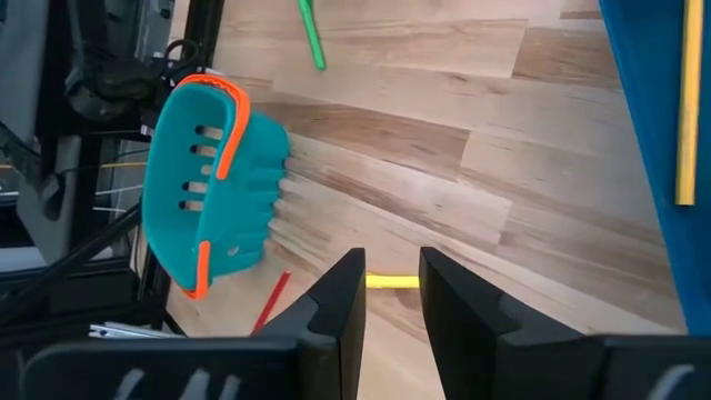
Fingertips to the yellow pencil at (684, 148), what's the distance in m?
0.205 metres, roughly.
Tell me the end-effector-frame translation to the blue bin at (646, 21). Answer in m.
Estimate: 0.165 metres right, 0.082 metres up and 0.151 metres forward.
